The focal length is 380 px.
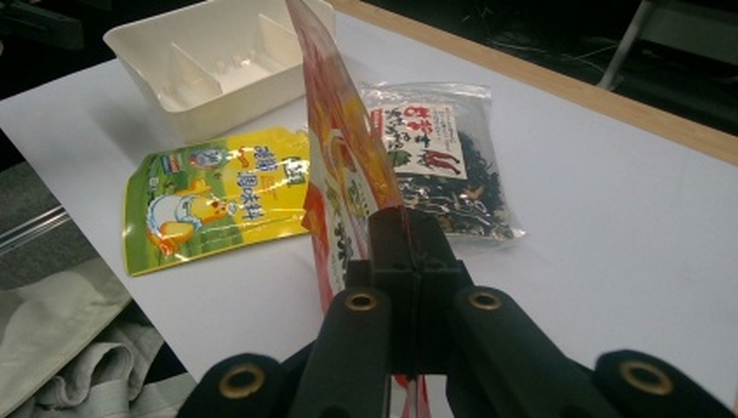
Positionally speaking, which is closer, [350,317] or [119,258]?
[350,317]

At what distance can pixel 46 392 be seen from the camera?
0.272m

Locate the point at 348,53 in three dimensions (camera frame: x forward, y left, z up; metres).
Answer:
(0.562, 0.029, 0.232)

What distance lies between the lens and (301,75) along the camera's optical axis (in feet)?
1.511

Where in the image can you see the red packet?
(335, 131)

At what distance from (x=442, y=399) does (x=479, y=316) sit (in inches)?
8.71

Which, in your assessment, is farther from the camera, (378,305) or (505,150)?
(505,150)

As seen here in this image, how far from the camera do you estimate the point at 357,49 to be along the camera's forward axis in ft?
1.868

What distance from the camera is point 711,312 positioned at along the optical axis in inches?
11.62

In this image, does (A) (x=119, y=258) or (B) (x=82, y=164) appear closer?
(A) (x=119, y=258)

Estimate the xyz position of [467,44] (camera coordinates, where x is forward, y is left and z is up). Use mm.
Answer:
(621, -163, 271)

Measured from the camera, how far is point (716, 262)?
32.5 centimetres

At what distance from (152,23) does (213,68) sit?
9.0 centimetres

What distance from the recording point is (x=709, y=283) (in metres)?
0.312

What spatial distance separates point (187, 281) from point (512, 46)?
2.023 meters

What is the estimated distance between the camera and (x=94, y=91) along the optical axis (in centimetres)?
50.0

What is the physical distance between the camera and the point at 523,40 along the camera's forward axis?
1.940 meters

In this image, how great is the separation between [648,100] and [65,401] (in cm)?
205.5
